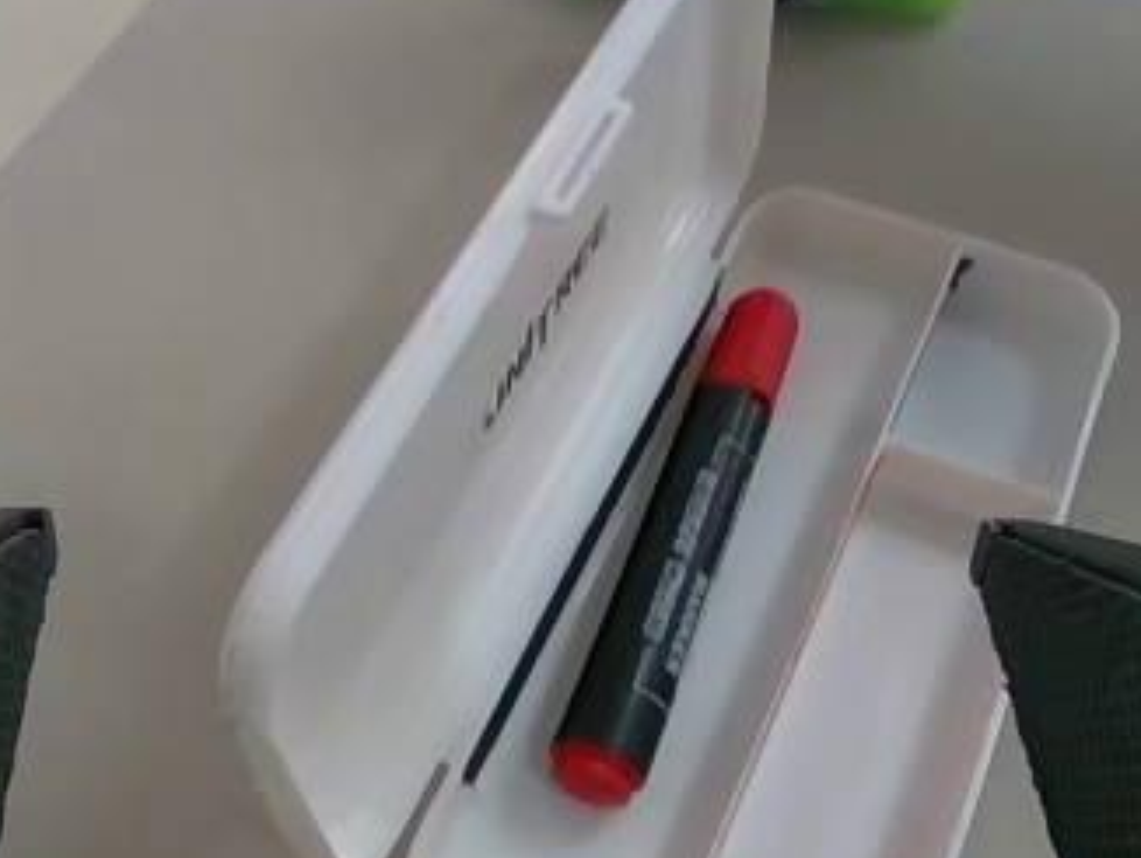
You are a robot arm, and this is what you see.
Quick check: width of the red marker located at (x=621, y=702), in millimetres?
17 mm
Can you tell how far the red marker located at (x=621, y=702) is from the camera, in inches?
10.2 in
